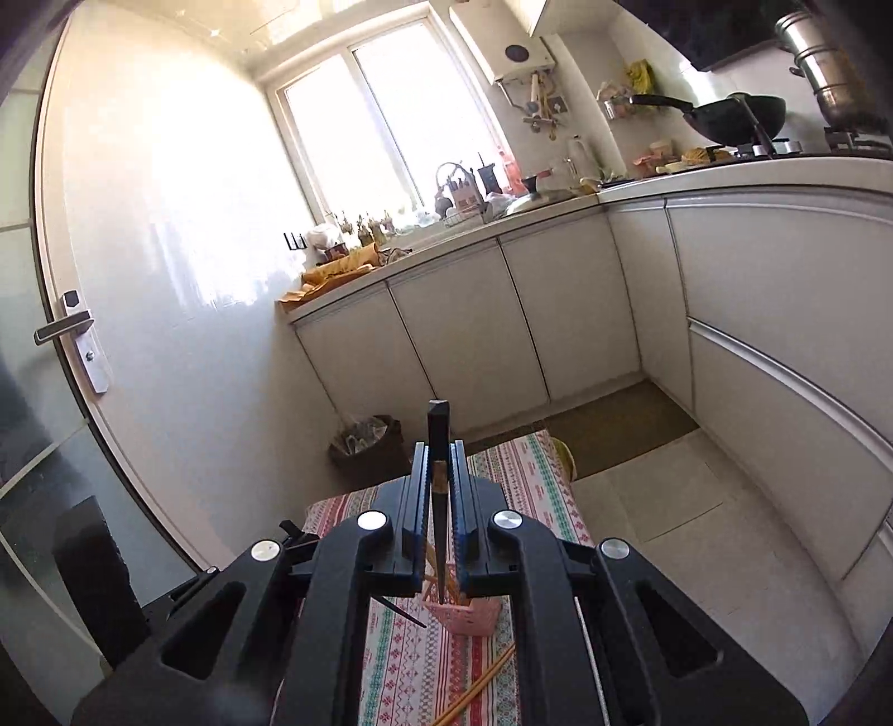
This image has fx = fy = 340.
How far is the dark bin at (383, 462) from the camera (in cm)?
121.1
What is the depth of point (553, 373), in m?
1.25
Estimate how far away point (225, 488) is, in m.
0.66
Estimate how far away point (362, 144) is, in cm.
157.5
